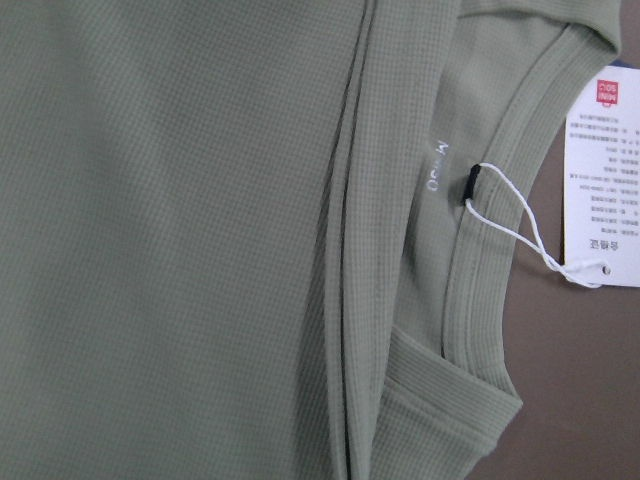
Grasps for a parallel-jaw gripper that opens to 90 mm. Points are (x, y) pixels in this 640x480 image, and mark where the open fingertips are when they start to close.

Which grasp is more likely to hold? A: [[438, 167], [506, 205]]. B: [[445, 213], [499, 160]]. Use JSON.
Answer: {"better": "B", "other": "finger_hits_object"}

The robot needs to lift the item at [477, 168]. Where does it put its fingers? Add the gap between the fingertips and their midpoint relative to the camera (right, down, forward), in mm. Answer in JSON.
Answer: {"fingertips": [[471, 258], [541, 198]], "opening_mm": 41, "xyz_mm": [78, -4, 194]}

